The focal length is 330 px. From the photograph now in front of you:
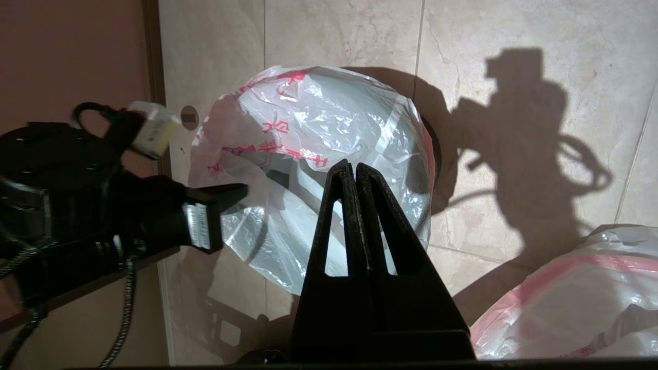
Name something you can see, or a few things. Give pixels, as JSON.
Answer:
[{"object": "bin", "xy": [435, 153]}]

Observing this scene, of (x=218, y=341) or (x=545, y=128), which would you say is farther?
(x=218, y=341)

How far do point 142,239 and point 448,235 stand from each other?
47.4 cm

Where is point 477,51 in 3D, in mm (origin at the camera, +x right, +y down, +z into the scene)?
(225, -205, 500)

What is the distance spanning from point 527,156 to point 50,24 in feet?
2.827

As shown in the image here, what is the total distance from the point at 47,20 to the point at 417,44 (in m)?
0.668

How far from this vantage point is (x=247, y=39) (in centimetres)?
68.0

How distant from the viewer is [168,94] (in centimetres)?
81.6

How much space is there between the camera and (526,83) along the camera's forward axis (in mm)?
479

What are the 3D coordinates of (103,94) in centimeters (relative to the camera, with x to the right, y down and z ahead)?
(-48.3, -19.9, 70.7)

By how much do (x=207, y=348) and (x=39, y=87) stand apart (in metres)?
0.753

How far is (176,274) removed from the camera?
947 mm

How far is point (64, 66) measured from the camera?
2.100 feet

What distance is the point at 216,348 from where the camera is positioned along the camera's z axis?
927mm

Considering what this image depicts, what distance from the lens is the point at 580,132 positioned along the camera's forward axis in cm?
46.1

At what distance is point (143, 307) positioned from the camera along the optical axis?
0.945m

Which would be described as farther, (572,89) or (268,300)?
(268,300)

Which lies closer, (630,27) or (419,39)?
(630,27)
